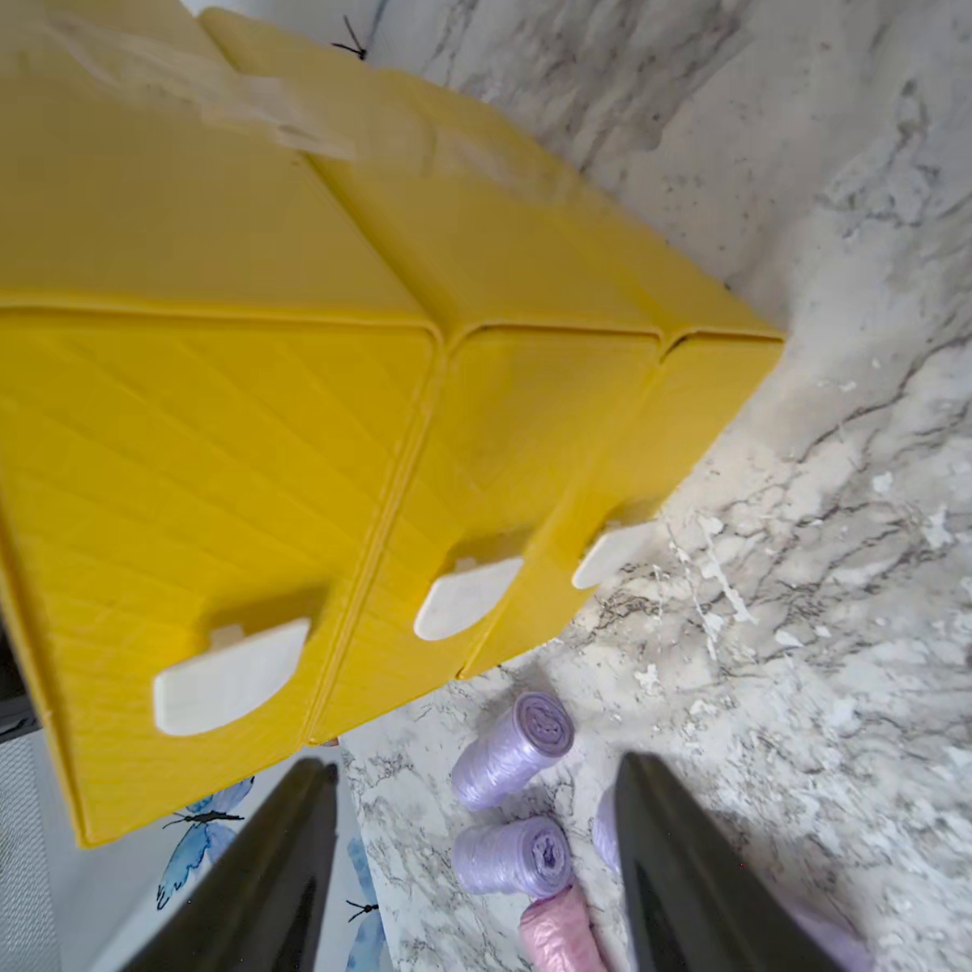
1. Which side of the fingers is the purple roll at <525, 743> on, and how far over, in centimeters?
right 3.3
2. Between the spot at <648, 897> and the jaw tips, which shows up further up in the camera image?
The jaw tips.
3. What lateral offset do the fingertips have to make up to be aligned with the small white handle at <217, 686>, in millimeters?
left 59
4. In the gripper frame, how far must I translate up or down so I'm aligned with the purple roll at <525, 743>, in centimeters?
down 16.3
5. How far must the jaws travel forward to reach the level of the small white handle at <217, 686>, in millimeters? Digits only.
33
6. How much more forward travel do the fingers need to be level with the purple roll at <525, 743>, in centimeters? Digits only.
14.4
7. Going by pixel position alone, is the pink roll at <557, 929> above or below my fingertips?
Below.
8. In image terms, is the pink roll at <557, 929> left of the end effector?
Nope.
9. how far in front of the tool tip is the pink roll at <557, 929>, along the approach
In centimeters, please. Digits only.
10.9
